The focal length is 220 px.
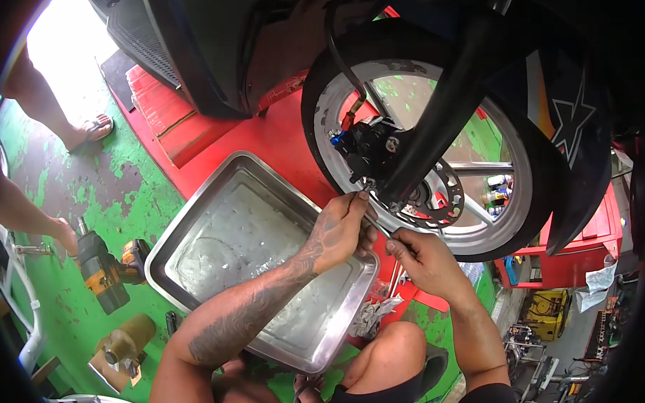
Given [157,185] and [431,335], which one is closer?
[157,185]

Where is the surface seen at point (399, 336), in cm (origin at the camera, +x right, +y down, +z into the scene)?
(18.1, 31.2, 41.1)

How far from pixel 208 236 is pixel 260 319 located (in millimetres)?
238

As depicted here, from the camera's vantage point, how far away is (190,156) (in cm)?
29.3

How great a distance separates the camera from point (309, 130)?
38.8 cm

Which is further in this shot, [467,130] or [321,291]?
[467,130]

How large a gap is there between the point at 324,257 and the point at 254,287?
0.316 ft

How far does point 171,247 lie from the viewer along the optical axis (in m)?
0.337

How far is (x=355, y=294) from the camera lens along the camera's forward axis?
19.70 inches

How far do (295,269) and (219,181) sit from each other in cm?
27.7

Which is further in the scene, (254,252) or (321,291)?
(321,291)

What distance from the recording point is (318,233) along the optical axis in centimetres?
27.6

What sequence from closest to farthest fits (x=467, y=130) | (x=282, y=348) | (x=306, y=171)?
(x=282, y=348) < (x=306, y=171) < (x=467, y=130)

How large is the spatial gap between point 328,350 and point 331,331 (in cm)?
4.9

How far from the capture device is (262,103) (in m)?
0.344

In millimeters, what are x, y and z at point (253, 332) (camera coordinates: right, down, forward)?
(-89, 171, 236)

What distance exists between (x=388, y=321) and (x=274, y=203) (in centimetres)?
48.2

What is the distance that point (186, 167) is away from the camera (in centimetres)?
42.1

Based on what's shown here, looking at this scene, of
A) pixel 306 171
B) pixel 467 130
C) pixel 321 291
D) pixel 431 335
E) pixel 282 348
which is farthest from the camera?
pixel 467 130

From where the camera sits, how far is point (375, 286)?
0.541m

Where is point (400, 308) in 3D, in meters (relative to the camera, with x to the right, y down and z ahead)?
(0.240, 0.327, 0.580)

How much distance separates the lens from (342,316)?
47.6 cm

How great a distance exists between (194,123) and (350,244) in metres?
0.294
